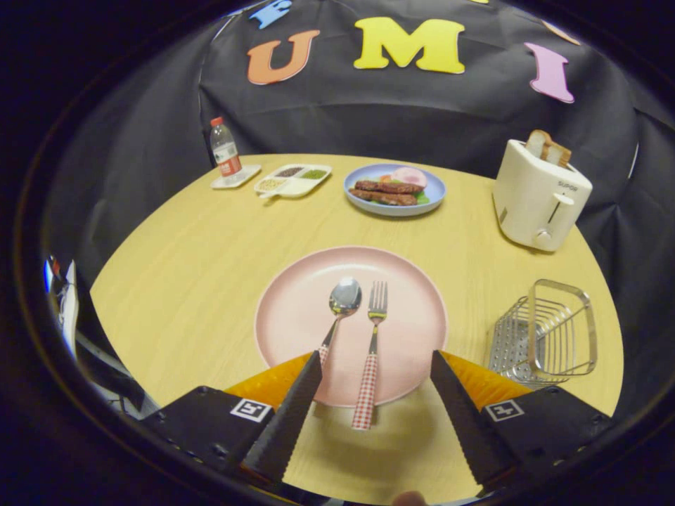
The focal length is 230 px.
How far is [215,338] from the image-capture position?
234 mm

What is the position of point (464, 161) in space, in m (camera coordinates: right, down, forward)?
(0.376, -0.334, 0.569)

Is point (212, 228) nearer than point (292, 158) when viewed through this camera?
Yes

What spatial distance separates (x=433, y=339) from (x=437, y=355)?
0.250 ft

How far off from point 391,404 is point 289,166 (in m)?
0.605

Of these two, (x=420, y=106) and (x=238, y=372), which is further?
(x=420, y=106)

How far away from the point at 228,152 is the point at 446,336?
61.2 centimetres

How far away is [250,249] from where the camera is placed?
351 mm

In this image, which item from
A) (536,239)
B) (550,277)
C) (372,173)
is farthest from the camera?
(372,173)

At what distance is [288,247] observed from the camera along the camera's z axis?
1.136 feet

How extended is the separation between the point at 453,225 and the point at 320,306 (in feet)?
0.883

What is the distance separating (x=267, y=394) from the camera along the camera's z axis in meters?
0.086

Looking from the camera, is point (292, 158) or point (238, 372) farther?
point (292, 158)

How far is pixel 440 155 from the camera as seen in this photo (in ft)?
1.930

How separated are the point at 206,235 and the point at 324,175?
303 mm

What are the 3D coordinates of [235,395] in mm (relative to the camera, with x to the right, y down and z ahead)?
(-52, 72, 74)

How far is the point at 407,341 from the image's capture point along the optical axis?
0.670 feet

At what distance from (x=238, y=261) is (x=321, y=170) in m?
0.328

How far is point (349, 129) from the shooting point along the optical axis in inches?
25.10

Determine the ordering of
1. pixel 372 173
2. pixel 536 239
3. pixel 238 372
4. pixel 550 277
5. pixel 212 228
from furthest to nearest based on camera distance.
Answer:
pixel 372 173 > pixel 212 228 > pixel 536 239 > pixel 550 277 > pixel 238 372

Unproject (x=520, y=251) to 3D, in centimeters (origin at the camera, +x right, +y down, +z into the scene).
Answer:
(30.2, -0.6, 28.8)

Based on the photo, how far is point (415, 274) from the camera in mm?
249

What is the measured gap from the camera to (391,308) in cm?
23.9
